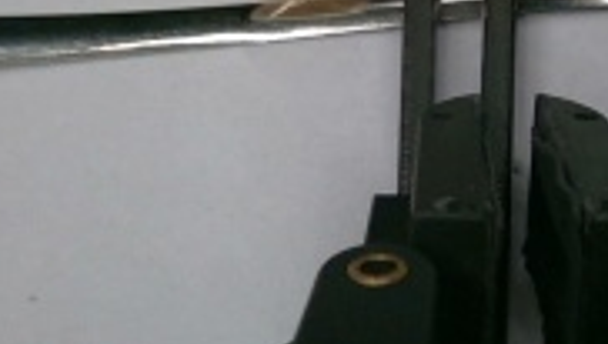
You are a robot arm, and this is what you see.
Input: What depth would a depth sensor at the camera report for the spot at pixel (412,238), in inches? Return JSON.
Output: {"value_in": 2.9}
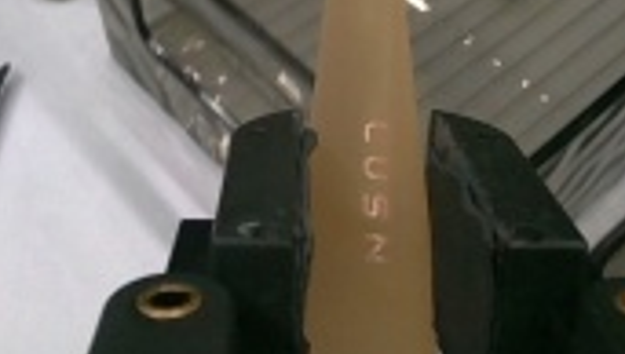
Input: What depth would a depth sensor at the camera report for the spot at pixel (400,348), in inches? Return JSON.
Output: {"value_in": 3.3}
